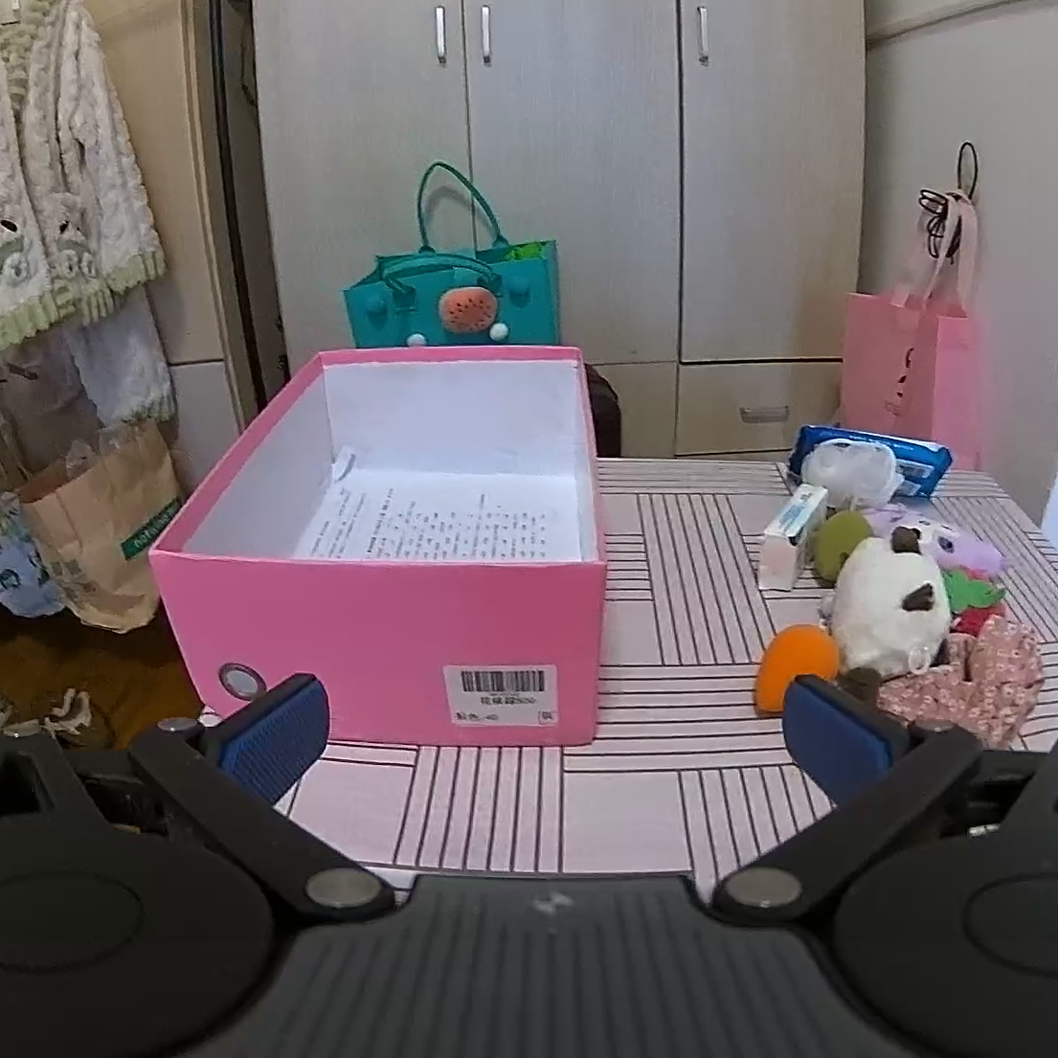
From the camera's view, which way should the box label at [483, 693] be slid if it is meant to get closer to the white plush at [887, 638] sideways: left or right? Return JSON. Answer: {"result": "right"}
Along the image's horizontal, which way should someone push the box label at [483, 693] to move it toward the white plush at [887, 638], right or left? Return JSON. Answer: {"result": "right"}
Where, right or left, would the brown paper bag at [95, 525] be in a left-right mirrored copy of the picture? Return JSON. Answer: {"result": "right"}
